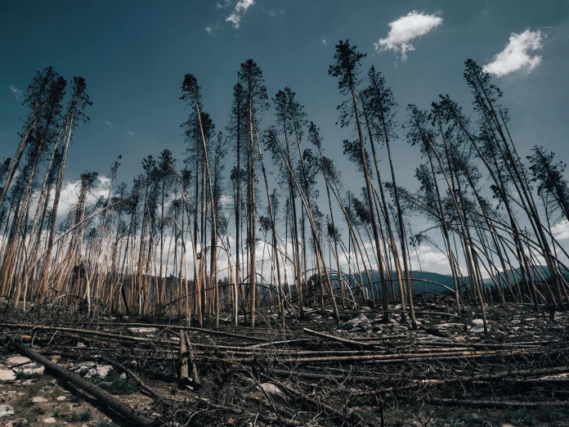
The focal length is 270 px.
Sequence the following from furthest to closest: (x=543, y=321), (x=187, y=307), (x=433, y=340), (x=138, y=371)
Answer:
(x=543, y=321)
(x=187, y=307)
(x=433, y=340)
(x=138, y=371)

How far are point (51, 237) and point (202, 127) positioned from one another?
693 cm

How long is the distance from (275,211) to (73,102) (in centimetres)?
1582

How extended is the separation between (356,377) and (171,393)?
2.49 meters

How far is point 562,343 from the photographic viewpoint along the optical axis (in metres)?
4.79

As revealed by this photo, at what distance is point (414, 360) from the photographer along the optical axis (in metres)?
4.27

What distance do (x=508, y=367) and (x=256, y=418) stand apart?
412 centimetres

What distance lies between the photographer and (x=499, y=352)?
4727 millimetres

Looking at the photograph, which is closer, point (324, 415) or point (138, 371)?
point (324, 415)

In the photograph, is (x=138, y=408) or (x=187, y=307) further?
(x=187, y=307)

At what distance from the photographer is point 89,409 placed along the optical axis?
290 centimetres

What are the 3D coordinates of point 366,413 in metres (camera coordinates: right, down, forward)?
(0.98, 2.40, 3.30)

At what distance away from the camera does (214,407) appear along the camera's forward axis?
2.74m

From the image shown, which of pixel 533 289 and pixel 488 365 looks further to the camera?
pixel 533 289

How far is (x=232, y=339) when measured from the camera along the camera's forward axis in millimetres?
6277

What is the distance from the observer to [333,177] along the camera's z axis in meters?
13.2

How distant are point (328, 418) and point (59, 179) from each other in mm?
12696

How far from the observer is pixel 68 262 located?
36.1 feet

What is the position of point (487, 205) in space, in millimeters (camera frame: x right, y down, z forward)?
(12868, -503, 17812)

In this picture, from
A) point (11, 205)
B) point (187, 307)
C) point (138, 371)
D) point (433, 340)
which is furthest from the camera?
point (11, 205)

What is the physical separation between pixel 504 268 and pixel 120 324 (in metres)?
15.8

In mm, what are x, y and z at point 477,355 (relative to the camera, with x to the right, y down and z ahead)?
(3101, 2294, 4523)

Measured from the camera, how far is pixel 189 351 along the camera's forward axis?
13.4ft
